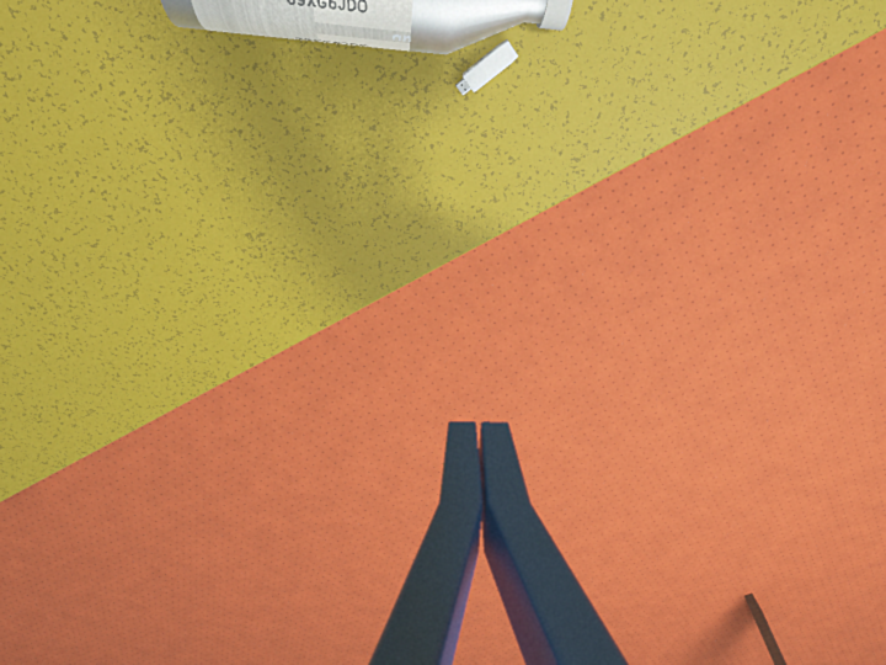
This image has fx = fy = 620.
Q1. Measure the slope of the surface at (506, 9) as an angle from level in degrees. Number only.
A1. 30

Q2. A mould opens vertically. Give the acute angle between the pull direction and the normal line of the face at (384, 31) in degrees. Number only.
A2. 37

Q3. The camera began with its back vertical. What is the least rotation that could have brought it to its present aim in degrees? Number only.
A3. 52

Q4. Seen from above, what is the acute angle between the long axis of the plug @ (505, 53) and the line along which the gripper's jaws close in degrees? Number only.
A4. 39

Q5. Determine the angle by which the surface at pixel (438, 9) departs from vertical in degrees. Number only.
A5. 80

